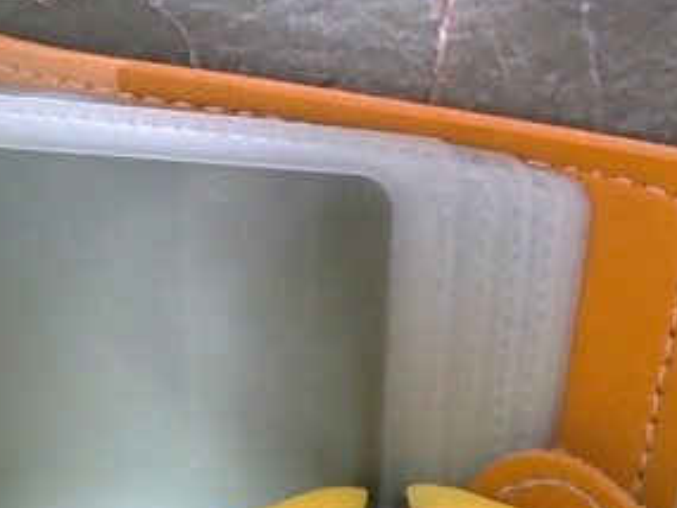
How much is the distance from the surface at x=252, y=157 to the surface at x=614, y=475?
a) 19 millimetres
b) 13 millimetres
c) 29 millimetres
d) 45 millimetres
d)
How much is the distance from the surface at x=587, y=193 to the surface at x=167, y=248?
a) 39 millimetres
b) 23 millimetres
a)
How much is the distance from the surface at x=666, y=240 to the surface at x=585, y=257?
7 millimetres.
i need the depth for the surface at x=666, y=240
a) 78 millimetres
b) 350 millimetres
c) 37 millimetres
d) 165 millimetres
a)
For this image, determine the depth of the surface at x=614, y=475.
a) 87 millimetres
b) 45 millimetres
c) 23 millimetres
a)
